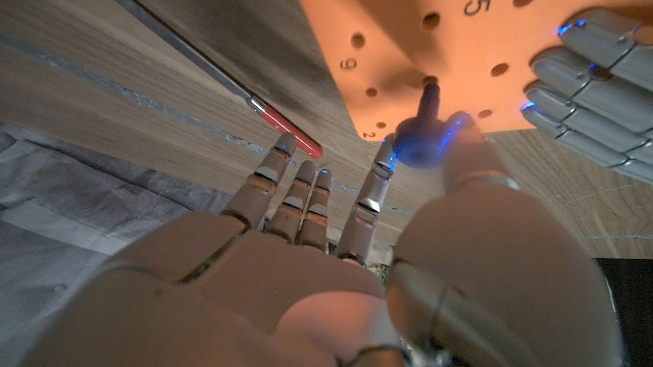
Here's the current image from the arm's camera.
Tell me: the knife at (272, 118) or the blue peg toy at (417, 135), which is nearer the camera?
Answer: the blue peg toy
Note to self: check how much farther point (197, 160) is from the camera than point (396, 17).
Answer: 24 cm
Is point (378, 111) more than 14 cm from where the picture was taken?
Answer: yep
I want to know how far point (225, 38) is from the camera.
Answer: 16 cm
